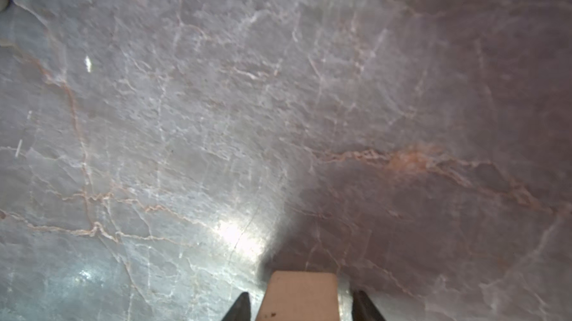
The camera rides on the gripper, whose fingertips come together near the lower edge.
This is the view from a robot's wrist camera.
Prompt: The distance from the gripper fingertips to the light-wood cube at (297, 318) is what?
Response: The gap is 1.9 cm.

